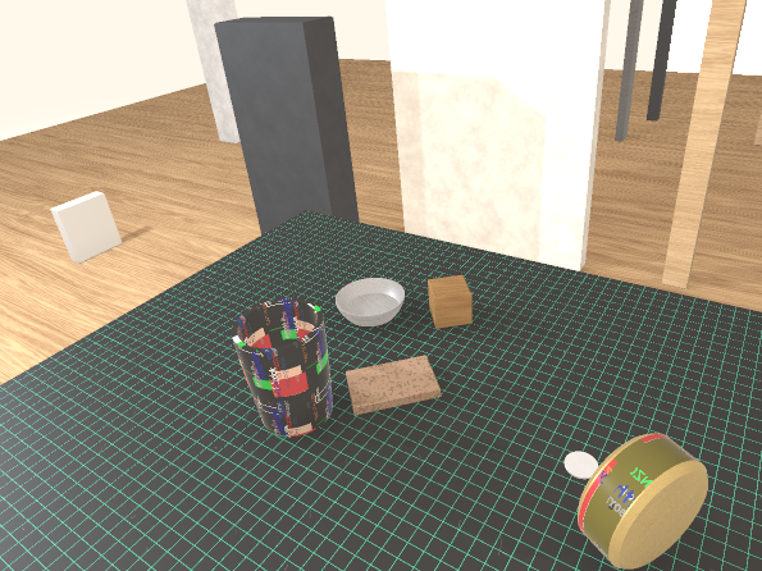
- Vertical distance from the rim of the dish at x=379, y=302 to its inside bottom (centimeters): 1.7 cm
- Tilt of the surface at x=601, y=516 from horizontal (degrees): 70°
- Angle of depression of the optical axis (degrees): 32°
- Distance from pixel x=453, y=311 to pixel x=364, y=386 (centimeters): 13.4 cm
